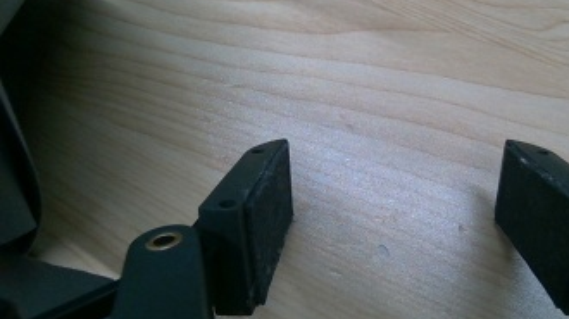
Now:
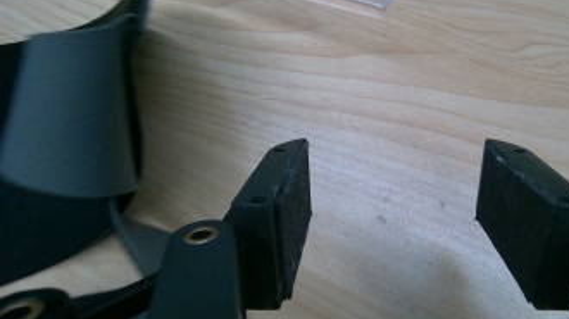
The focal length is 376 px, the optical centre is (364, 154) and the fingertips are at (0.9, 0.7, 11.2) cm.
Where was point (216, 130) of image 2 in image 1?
[169, 127]
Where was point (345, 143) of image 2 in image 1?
[335, 146]
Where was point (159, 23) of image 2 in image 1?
out of view
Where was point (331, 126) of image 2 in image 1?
[318, 124]
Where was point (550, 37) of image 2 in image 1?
out of view
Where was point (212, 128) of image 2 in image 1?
[164, 125]
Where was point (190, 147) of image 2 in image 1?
[134, 150]
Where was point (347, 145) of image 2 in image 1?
[337, 148]
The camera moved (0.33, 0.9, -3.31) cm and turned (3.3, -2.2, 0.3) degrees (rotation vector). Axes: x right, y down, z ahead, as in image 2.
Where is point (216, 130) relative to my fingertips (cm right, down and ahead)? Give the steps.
Match in image 1: (169, 127)
Lens distortion: small
Corrected for the turn = (169, 127) rotated by (-3.3, 2.2, -0.3) degrees = (187, 150)
Shift in x = 187 − 216 = -29 px
Pixels from centre = 187 − 364 = -177 px
Depth = (focal length × move right − pixels from centre × move ahead) ÷ shift = (376 × 0.33 − (-177) × (-3.31)) ÷ (-29) = (124.08 − 585.87) ÷ (-29) = -461.79 ÷ (-29) = 15.9 cm
Right of the camera = (x − centre x) × depth ÷ focal length = (216 − 364) × 15.9 ÷ 376 = -6.3 cm
Down from the camera = (y − centre y) × depth ÷ focal length = (130 − 154) × 15.9 ÷ 376 = -1.0 cm
From the fingertips = (right, down, depth) − fingertips = (-6.3, -1.0, 15.9) − (0.9, 0.7, 11.2) = (-7.2, -1.7, 4.7) cm
If I closed now, would that point be between the fingertips? no
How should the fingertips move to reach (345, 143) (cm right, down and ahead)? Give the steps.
Match in image 1: (335, 146)
Lens distortion: small
Corrected for the turn = (335, 146) rotated by (-3.3, 2.2, -0.3) degrees = (349, 168)
Shift in y = 168 − 143 = 25 px
Pixels from centre = 168 − 154 = 14 px
Depth = (focal length × move down − pixels from centre × move ahead) ÷ shift = (376 × 0.9 − 14 × (-3.31)) ÷ 25 = (338.4 − (-46.34)) ÷ 25 = 384.74 ÷ 25 = 15.4 cm
Right of the camera = (x − centre x) × depth ÷ focal length = (345 − 364) × 15.4 ÷ 376 = -0.8 cm
Down from the camera = (y − centre y) × depth ÷ focal length = (143 − 154) × 15.4 ÷ 376 = -0.5 cm
From the fingertips = (right, down, depth) − fingertips = (-0.8, -0.5, 15.4) − (0.9, 0.7, 11.2) = (-1.7, -1.2, 4.2) cm
If I closed now, would that point be between the fingertips? no
